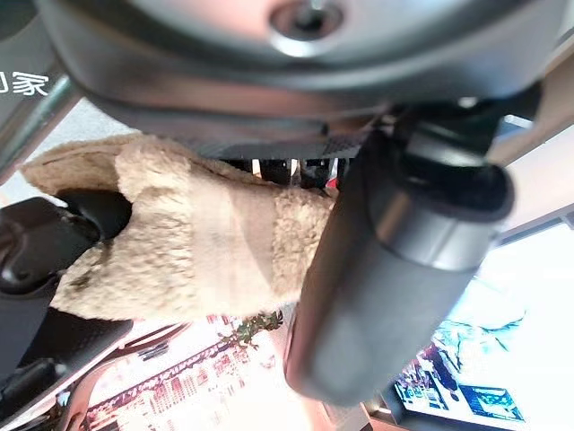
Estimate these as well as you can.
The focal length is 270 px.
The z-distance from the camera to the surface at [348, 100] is 52 mm.
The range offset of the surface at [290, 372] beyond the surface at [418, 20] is 54 mm.
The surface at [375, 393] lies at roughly 78 mm from the camera.
